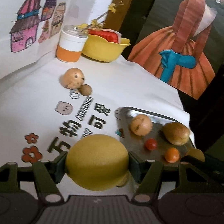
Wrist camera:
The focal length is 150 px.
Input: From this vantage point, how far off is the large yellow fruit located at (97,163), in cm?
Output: 11.5 cm
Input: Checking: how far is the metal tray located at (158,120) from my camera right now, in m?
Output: 0.388 m
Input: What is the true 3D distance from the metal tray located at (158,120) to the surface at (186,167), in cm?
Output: 30.8 cm
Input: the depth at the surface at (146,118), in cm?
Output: 31.4 cm
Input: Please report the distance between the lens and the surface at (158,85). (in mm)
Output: 609 mm
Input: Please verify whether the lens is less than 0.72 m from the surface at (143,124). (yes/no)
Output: yes
